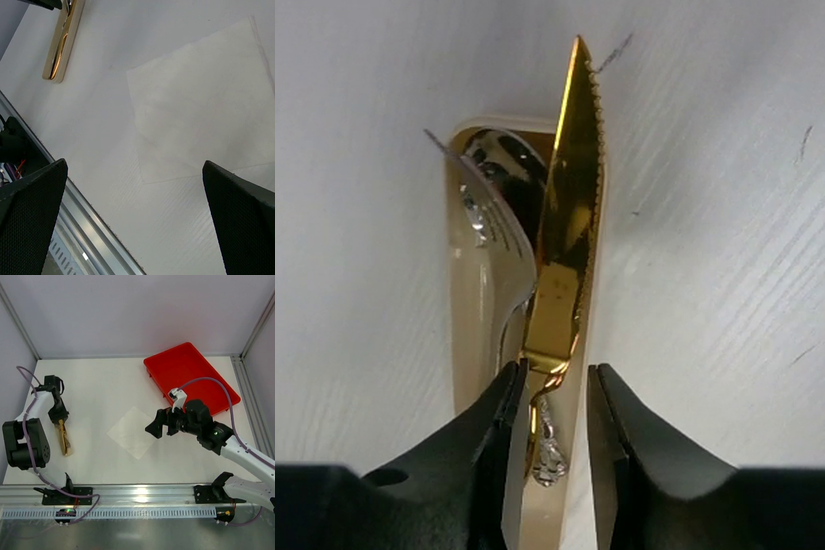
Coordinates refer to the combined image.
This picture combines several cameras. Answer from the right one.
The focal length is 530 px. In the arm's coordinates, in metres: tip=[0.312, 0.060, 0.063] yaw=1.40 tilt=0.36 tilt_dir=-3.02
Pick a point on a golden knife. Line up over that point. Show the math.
Golden knife: pixel (570, 188)
Going straight down, the gripper lands at: (560, 354)
Offset right in the picture ~ 0.001 m
Offset up in the picture ~ 0.047 m
Picture right, in the arm's axes = (cos(yaw), sin(yaw)) = (cos(1.40), sin(1.40)) = (0.170, 0.985)
Picture up, in the arm's axes = (-sin(yaw), cos(yaw)) = (-0.985, 0.170)
Move = offset right * picture right + offset up * picture up = 0.001 * (0.170, 0.985) + 0.047 * (-0.985, 0.170) = (-0.046, 0.009) m
Goal = tip + move = (0.312, 0.060) + (-0.046, 0.009) = (0.266, 0.069) m
Length of the move = sqrt((-0.046)**2 + 0.009**2) = 0.047 m
Lined up before the move (within 0.02 m)? 0.047 >= 0.02, so no
